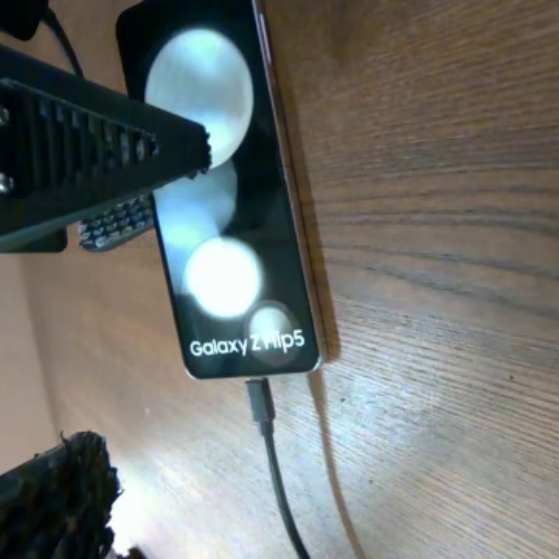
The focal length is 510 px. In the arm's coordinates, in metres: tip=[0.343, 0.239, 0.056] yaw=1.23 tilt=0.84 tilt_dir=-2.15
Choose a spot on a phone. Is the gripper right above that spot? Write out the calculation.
Phone: pixel (229, 222)
Going straight down, the gripper lands at: (535, 365)
Gap right in the picture ~ -0.136 m
Gap up in the picture ~ 0.026 m
Picture right, in the arm's axes = (cos(yaw), sin(yaw)) = (cos(1.23), sin(1.23)) = (0.334, 0.942)
Picture up, in the arm's axes = (-sin(yaw), cos(yaw)) = (-0.942, 0.334)
Move = gap right * picture right + gap up * picture up = -0.136 * (0.334, 0.942) + 0.026 * (-0.942, 0.334) = (-0.070, -0.119) m
New position = tip + move = (0.343, 0.239) + (-0.070, -0.119) = (0.273, 0.120) m
Distance to move = sqrt((-0.070)**2 + (-0.119)**2) = 0.138 m
Lined up (within 0.02 m)? 0.138 >= 0.02, so no
